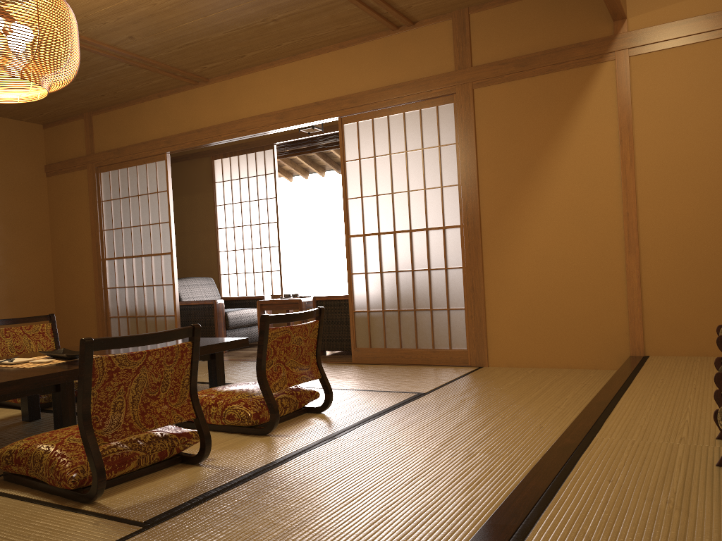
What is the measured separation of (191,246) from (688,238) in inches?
235

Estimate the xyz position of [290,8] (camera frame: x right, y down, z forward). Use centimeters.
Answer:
(-47, -184, 417)

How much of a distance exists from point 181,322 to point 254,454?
13.3 feet

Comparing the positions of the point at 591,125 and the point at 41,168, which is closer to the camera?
the point at 591,125

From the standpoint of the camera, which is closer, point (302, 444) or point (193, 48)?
point (302, 444)

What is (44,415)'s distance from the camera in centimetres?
354

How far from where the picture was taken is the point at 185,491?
2.11 metres

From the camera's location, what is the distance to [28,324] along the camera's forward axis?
6493 millimetres

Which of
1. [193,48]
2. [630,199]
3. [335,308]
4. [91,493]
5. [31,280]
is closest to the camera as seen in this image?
[91,493]

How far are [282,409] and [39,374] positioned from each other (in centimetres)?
107

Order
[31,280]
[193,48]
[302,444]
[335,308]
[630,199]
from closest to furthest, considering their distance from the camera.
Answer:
[302,444] < [630,199] < [193,48] < [335,308] < [31,280]

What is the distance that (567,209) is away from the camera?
13.3 ft

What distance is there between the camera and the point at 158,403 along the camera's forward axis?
226 cm

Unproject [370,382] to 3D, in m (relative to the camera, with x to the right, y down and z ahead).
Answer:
(0.06, 0.64, 4.03)

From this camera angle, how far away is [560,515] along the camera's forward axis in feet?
4.94

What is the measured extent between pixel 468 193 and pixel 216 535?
10.4 ft

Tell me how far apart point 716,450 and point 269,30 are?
3.92 m

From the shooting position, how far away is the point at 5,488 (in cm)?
226

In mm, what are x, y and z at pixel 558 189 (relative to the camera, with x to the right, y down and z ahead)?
(1291, -613, 4081)

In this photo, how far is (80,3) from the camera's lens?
392 cm

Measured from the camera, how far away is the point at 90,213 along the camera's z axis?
21.0 feet

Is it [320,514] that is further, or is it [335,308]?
[335,308]

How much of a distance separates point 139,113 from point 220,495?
16.0 ft
